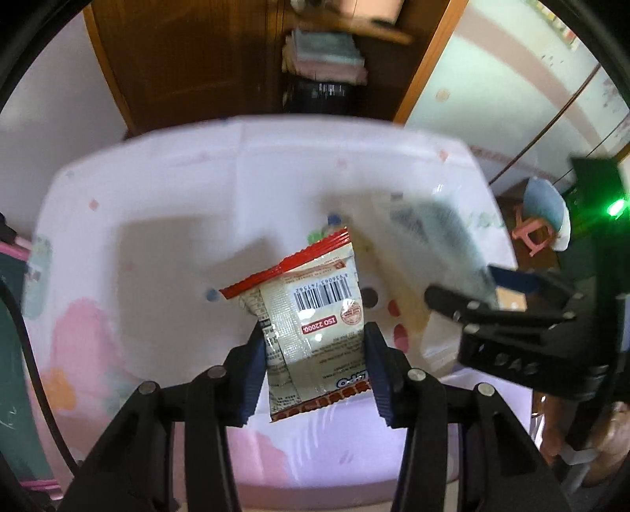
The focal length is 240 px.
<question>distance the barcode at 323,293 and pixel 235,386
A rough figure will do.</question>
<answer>6 cm</answer>
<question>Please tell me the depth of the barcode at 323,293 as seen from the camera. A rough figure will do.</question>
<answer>11 cm</answer>
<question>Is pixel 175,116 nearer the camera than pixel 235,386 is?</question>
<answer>No</answer>
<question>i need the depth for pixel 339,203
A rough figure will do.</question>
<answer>23 cm</answer>
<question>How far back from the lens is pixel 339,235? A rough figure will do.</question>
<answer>12 cm</answer>
